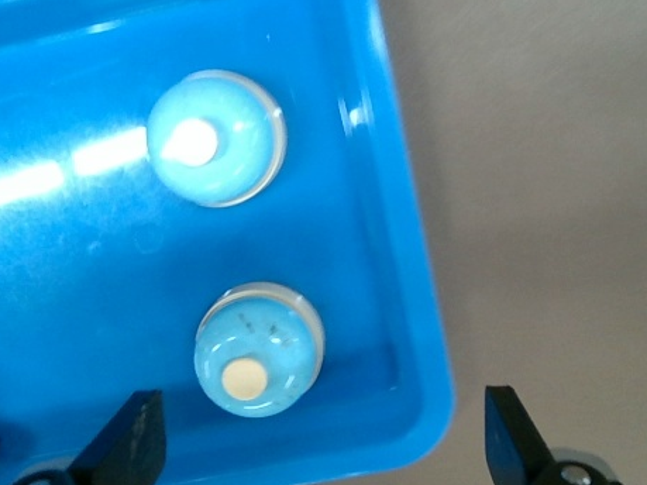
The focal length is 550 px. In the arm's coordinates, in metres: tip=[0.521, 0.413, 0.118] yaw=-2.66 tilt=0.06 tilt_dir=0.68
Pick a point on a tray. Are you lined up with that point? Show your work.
Tray: at (64, 281)
Where the gripper would land: (350, 285)
Gap right in the image ≈ -0.152 m
Gap up in the image ≈ 0.004 m
Image right, in the arm's axes = (cos(yaw), sin(yaw)) = (cos(-2.66), sin(-2.66)) = (-0.886, -0.463)
Image up, in the arm's axes = (-sin(yaw), cos(yaw)) = (0.463, -0.886)
Move = gap right × image right + gap up × image up = -0.152 × (-0.886, -0.463) + 0.004 × (0.463, -0.886) = (0.137, 0.067) m
Target = tip + move = (0.521, 0.413) + (0.137, 0.067) = (0.658, 0.480) m
Distance to move = √(0.137² + 0.067²) = 0.153 m
Lined up (within 0.02 m)? 0.153 ≥ 0.02, so no
